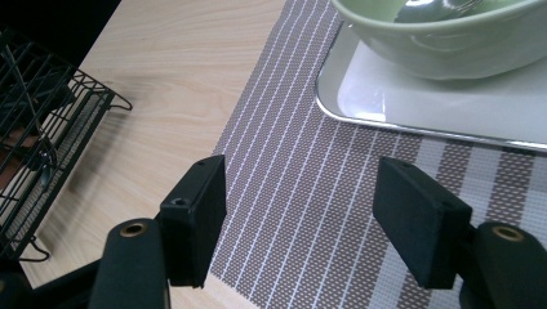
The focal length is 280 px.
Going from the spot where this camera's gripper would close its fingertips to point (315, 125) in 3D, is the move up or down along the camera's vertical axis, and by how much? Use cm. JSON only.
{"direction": "up", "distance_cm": 2.6}

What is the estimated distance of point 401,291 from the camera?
12.7cm

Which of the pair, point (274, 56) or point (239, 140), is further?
point (274, 56)

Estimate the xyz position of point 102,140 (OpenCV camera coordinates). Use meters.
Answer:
(-0.221, -0.017, 0.361)

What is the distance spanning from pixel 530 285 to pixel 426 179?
1.37 inches

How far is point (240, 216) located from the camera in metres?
0.194

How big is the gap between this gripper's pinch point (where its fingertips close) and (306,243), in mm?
67

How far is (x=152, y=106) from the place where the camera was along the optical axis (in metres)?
0.327

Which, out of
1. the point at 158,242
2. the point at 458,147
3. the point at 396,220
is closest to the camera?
the point at 158,242

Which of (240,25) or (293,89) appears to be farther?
(240,25)

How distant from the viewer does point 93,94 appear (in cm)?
37.5

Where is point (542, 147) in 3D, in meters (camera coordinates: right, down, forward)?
(0.107, -0.003, 0.111)

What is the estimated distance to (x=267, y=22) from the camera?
0.894ft

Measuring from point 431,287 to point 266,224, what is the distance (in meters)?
0.118

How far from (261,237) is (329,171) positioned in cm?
6.0

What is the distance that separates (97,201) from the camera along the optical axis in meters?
0.305

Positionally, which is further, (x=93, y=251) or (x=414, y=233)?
(x=93, y=251)

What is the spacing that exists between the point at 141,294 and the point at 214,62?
27.7 cm

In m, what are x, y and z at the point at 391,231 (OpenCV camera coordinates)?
(0.037, 0.024, 0.088)

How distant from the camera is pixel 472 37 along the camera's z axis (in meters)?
0.097

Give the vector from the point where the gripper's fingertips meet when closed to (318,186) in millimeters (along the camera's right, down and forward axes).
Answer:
(19, 13, 59)

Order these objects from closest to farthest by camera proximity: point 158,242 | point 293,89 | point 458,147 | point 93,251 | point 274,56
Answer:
1. point 158,242
2. point 458,147
3. point 293,89
4. point 274,56
5. point 93,251

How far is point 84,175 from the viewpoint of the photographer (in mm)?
347

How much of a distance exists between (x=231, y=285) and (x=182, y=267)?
0.117 meters

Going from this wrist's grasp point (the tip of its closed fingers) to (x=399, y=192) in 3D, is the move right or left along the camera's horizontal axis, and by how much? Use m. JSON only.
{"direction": "right", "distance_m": 0.029}

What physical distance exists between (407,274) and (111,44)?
58.4 cm

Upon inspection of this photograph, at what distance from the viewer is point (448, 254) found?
0.068 m
